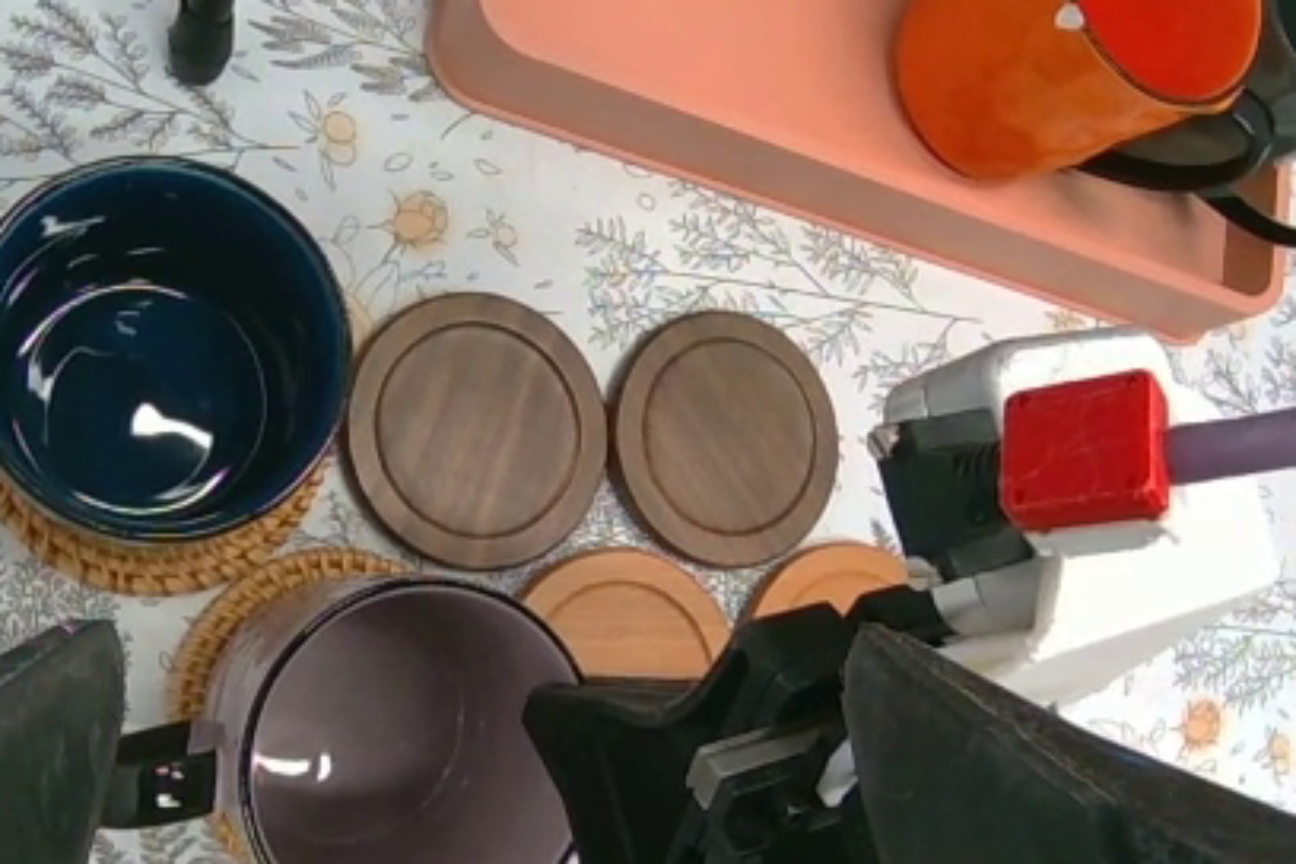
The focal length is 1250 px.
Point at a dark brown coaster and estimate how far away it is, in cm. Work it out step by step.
Pixel: (722, 414)
Opposite edges: (725, 312), (725, 567)
Apparent size = 567 - 312 = 255 px
Real size ~ 8.8 cm
Depth = focal length * real size / apparent size = 1250 * 8.8 / 255 = 43.1 cm
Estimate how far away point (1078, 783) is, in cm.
9.5
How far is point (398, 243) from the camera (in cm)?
40.3
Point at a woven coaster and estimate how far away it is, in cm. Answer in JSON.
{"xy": [128, 573], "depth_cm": 36.1}
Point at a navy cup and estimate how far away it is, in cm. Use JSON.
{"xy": [150, 354], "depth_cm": 35.7}
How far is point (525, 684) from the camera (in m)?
0.33
